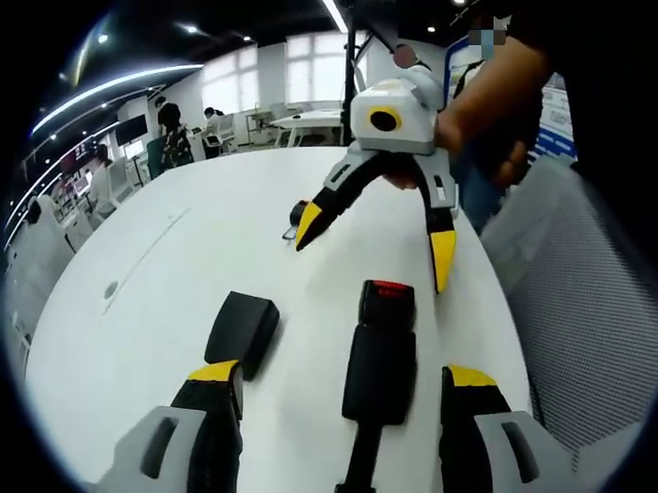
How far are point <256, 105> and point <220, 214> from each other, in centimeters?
approximately 394.4 centimeters
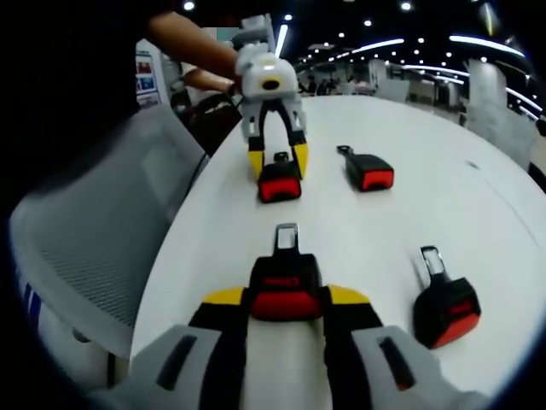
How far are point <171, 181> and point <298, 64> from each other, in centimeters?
approximately 658.3 centimeters
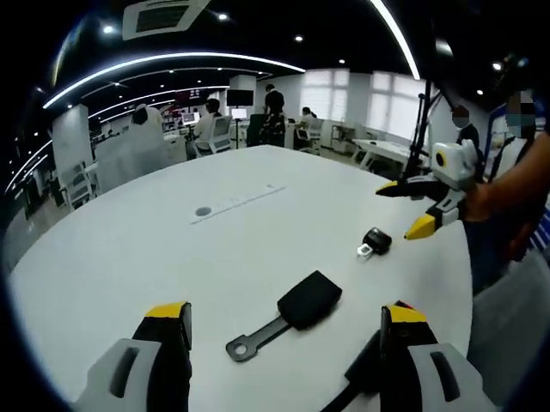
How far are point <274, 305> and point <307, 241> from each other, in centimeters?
approximately 14.7 centimeters
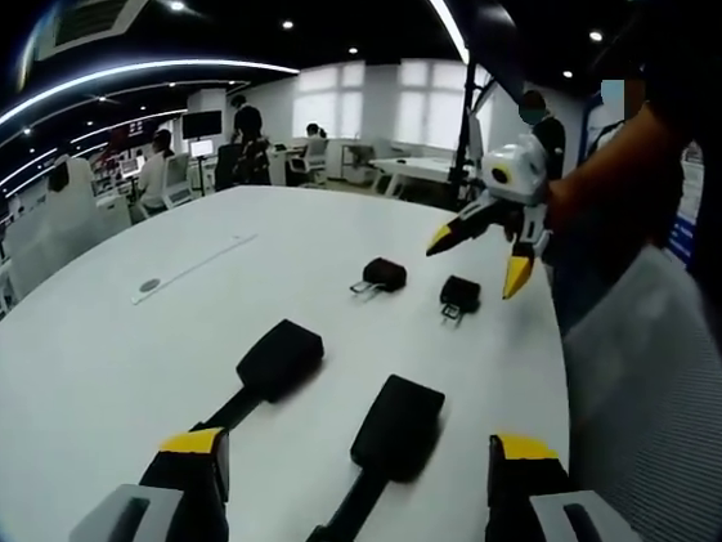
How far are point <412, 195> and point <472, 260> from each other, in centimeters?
approximately 190.5 centimeters
